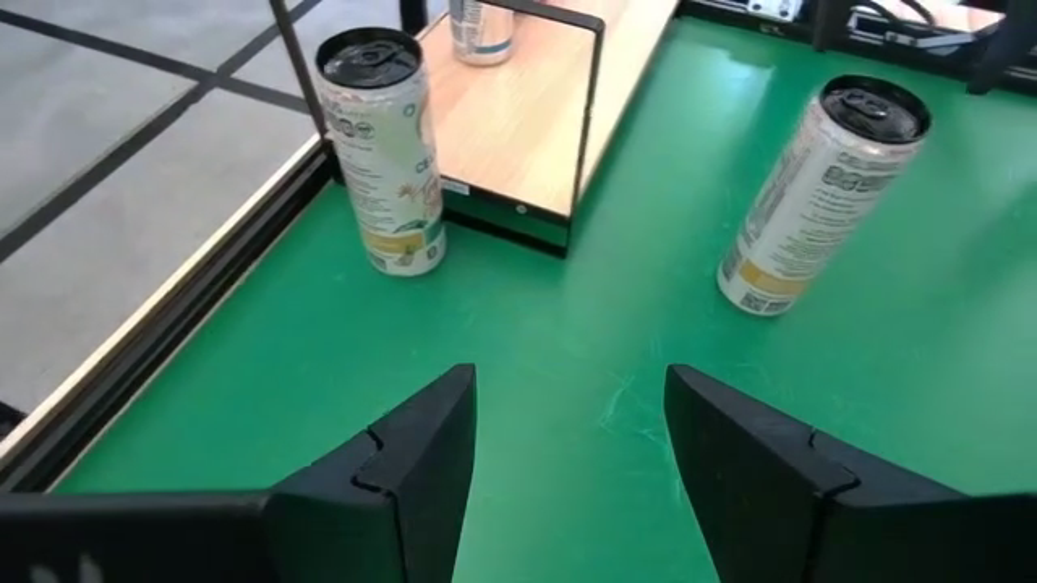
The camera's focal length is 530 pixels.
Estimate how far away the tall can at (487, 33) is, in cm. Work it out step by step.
Real span ≈ 5.1 cm
Endpoints: (452, 33), (512, 33)
Span in pixels = 512 − 452 = 60 px
Distance from the camera = focal length × real span / span in pixels = 530 × 5.1 / 60 = 45.0 cm
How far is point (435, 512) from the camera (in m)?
0.07
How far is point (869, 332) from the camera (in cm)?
38.0
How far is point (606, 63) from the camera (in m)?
0.48
